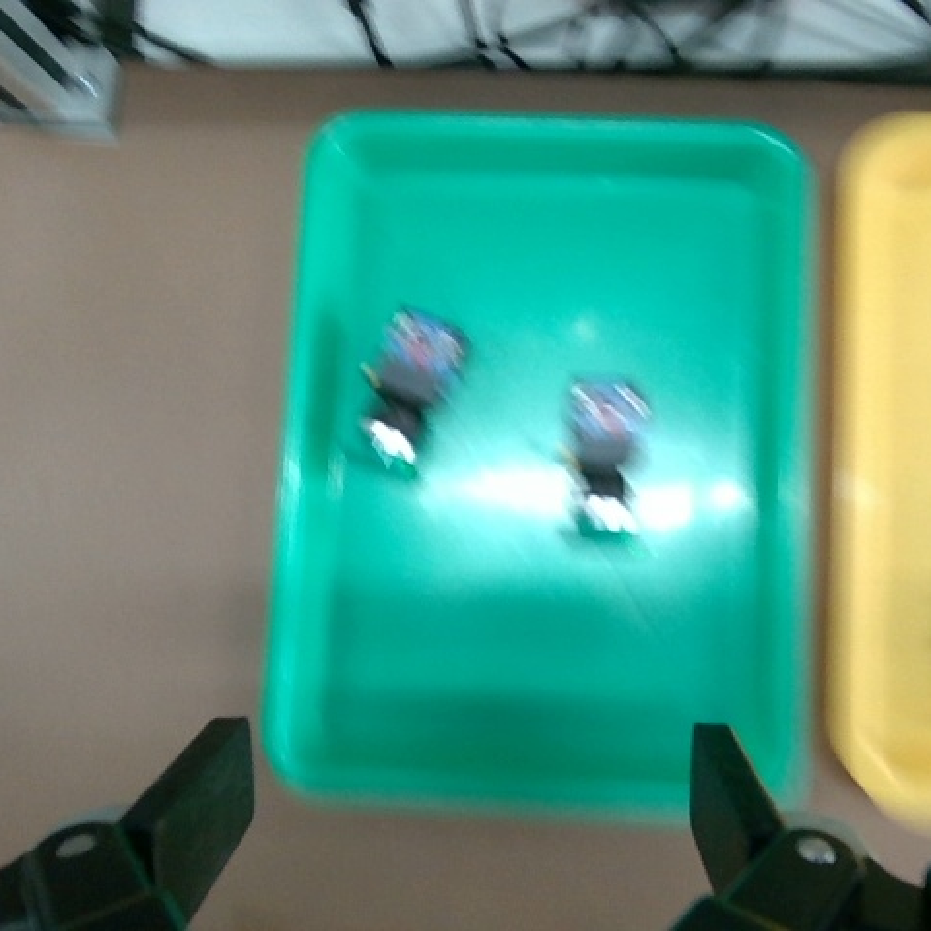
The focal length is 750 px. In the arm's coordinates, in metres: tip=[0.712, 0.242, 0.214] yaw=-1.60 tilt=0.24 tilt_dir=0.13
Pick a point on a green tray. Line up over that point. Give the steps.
Green tray: at (474, 654)
Going straight down, the gripper lands at: (520, 641)
Offset right in the picture: about -0.023 m
Offset up in the picture: about -0.007 m
Picture right, in the arm's axes = (cos(yaw), sin(yaw)) = (cos(-1.60), sin(-1.60)) = (-0.029, -1.000)
Picture up, in the arm's axes = (-sin(yaw), cos(yaw)) = (1.000, -0.029)
Move = offset right * picture right + offset up * picture up = -0.023 * (-0.029, -1.000) + (-0.007) * (1.000, -0.029) = (-0.006, 0.023) m
Goal = tip + move = (0.712, 0.242) + (-0.006, 0.023) = (0.706, 0.265) m
Length of the move = sqrt((-0.006)^2 + 0.023^2) = 0.024 m
Already lined up (within 0.02 m)? 0.024 >= 0.02, so no
